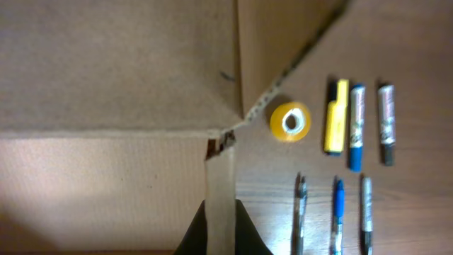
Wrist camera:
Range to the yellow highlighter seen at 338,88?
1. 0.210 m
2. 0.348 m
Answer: 2
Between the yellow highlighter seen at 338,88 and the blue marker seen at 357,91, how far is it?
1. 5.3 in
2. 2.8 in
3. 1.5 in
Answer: 3
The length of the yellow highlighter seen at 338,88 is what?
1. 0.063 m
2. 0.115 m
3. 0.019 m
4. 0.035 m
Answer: 2
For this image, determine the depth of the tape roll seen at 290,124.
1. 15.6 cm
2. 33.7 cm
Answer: 2
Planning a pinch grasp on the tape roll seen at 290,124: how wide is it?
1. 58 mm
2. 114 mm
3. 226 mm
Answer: 1
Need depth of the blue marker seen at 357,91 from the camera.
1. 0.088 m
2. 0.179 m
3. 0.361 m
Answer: 3
